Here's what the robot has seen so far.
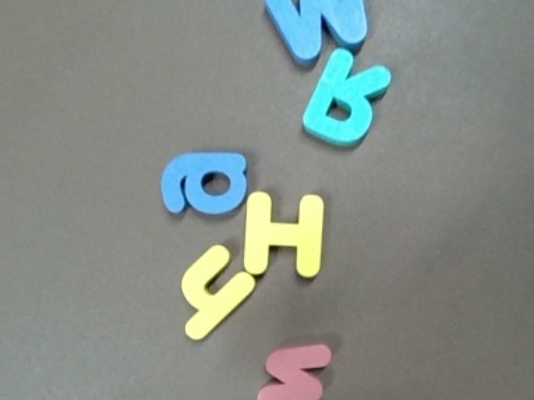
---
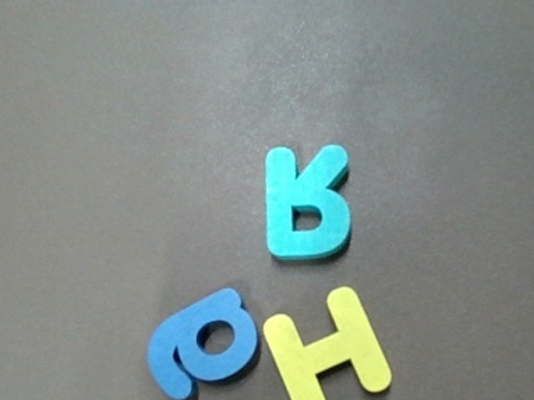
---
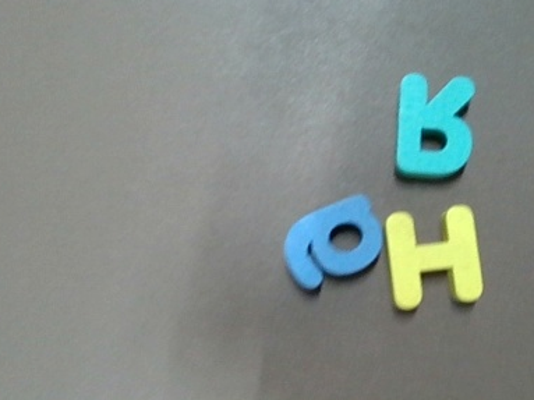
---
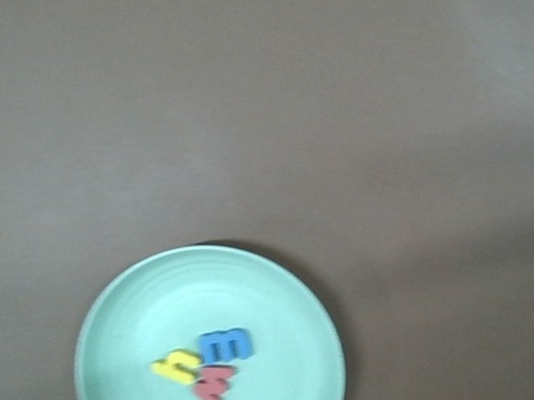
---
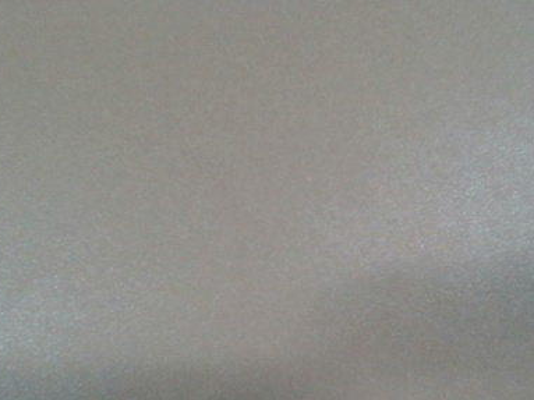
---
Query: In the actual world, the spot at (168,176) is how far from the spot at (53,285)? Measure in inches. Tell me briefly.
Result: 1.8 inches or so.
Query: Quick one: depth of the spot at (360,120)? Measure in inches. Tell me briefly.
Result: About 6.6 inches from the camera.
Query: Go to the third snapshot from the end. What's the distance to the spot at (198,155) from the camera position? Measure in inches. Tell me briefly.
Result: Close to 7.7 inches.
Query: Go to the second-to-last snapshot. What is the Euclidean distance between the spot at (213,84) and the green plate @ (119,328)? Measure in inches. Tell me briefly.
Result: Roughly 7.8 inches in a straight line.
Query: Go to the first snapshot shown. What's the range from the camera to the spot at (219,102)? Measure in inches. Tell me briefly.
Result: Depth: 8.9 inches.
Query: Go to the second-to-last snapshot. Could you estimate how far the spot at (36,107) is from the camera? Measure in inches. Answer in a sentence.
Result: That's 16.9 inches.
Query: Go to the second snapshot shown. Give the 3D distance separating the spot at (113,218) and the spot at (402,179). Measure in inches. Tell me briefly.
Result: Around 3.7 inches, point to point.
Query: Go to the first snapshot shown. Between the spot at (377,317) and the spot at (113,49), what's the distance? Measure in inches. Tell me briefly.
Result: roughly 6.0 inches
